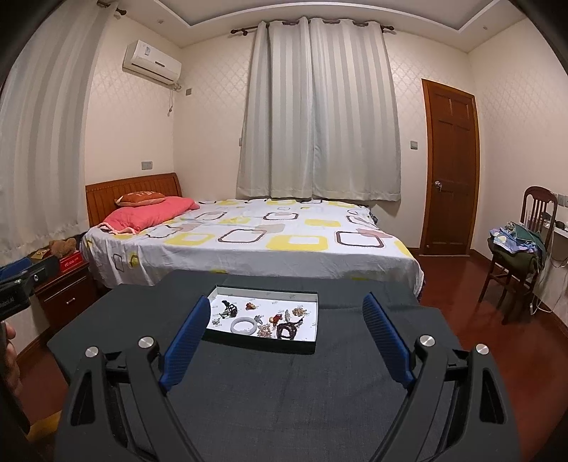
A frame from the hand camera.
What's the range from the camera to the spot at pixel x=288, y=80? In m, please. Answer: 1.8
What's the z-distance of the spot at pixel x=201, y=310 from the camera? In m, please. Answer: 0.1
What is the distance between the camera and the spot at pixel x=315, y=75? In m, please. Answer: 1.7
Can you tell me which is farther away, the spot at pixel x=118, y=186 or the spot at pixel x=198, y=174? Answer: spot at pixel x=198, y=174
